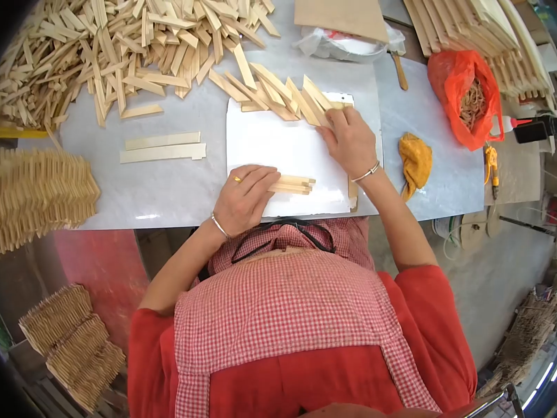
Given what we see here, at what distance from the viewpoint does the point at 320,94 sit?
0.329 m

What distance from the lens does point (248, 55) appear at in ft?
1.071

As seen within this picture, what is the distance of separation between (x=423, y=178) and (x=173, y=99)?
512 mm

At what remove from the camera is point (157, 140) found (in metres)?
0.335

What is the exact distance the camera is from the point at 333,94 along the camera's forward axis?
34.2 centimetres

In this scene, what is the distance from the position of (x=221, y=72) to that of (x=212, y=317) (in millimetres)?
382

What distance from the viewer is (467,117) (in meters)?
0.352

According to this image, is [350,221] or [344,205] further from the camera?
[350,221]

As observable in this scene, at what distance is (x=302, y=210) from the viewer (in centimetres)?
37.9

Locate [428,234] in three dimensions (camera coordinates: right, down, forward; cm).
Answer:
(91.7, 15.9, 107.2)

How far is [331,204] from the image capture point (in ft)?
1.246

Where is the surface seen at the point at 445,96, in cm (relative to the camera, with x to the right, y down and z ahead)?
(37.7, -26.2, 32.6)

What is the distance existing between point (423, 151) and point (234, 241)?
15.82 inches

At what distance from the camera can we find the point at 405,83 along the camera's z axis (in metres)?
0.355

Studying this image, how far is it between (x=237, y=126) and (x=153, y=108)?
0.177 meters

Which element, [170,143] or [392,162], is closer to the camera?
[170,143]

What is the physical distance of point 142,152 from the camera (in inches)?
13.14

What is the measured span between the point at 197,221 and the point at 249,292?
21.5 centimetres

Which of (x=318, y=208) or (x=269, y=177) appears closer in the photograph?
(x=269, y=177)

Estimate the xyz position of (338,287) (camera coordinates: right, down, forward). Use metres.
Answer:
(0.065, 0.087, 0.217)

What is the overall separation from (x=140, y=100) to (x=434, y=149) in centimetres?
63.7
